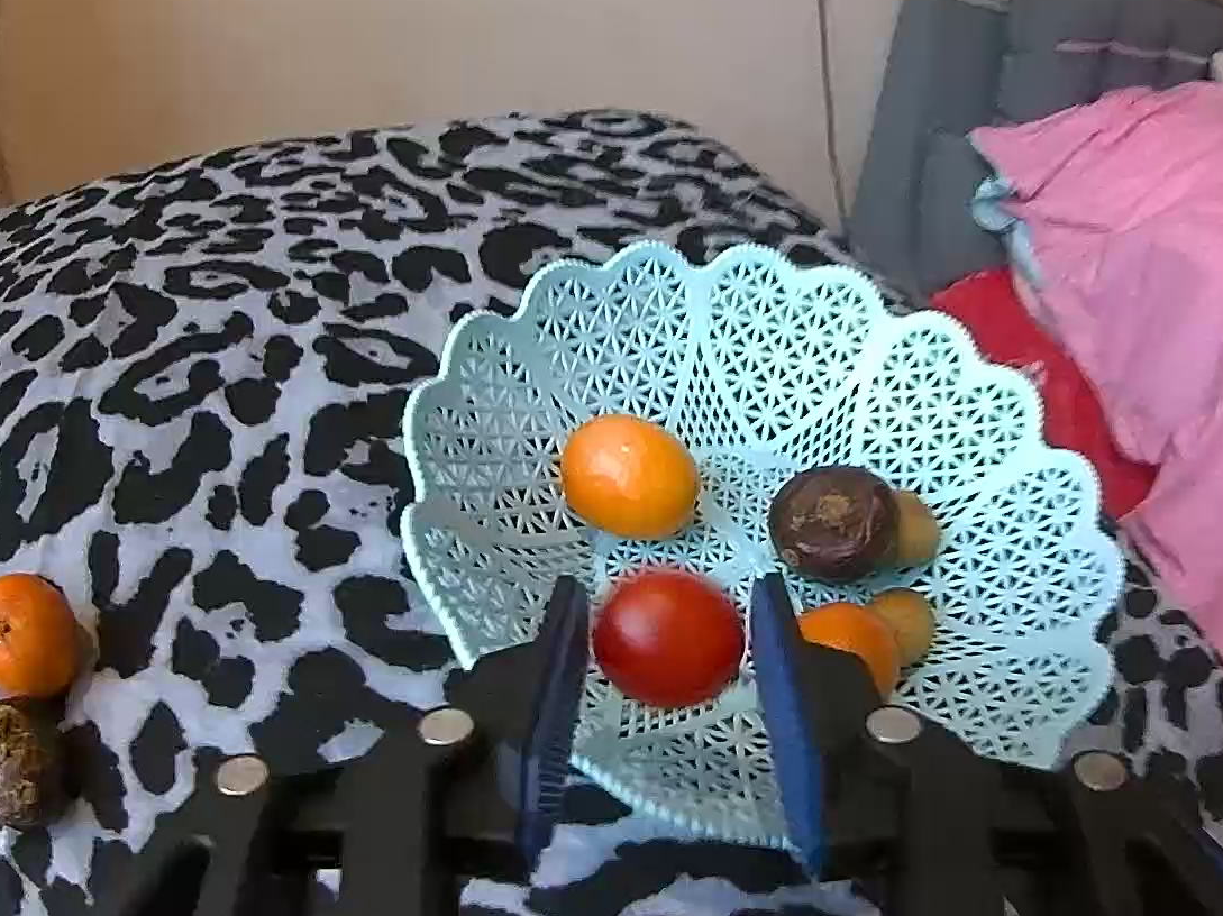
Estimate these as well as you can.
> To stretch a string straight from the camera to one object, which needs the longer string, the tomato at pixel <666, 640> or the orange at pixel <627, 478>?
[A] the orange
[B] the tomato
A
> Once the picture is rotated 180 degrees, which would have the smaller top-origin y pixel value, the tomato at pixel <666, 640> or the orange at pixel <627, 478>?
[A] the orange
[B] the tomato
B
